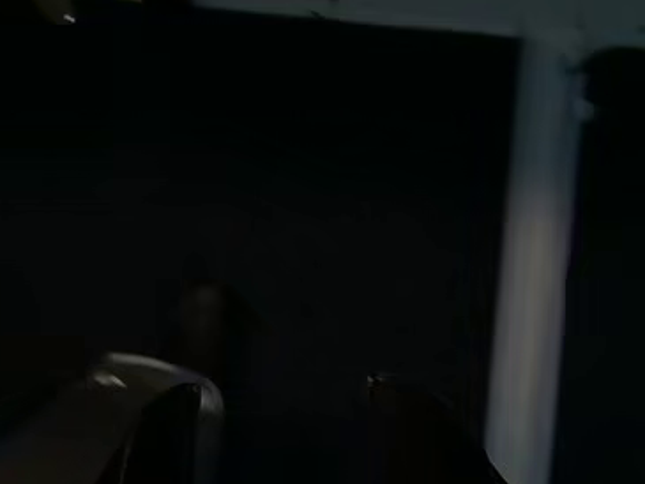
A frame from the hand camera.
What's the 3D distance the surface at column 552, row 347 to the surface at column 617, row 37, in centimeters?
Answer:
29.1 centimeters
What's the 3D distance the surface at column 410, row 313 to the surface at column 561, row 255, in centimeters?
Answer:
14.9 centimeters
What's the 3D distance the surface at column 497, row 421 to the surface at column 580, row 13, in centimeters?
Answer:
38.5 centimeters
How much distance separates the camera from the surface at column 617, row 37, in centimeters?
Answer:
71.2 centimeters
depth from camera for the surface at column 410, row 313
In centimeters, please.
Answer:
67.3 centimeters
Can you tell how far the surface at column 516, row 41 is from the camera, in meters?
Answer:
0.701 meters
